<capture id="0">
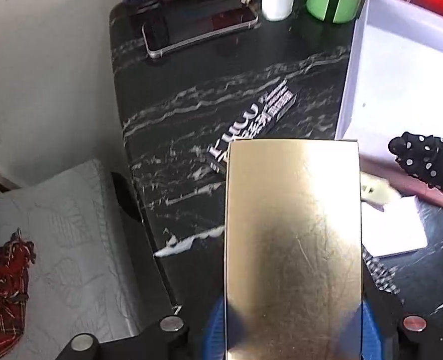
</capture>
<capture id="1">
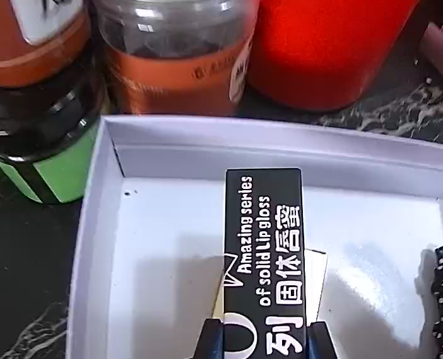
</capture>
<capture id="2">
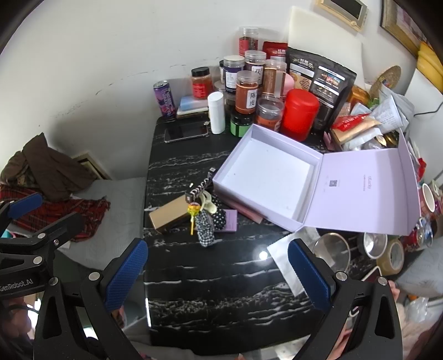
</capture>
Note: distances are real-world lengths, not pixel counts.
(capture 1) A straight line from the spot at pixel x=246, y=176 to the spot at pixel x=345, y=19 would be 11.3 cm long.
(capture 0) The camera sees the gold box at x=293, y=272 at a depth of 9.1 cm.
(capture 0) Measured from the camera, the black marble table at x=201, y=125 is 30.9 cm away.
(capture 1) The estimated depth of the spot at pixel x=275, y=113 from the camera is 25.0 cm.
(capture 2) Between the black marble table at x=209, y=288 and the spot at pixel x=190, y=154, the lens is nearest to the black marble table at x=209, y=288.
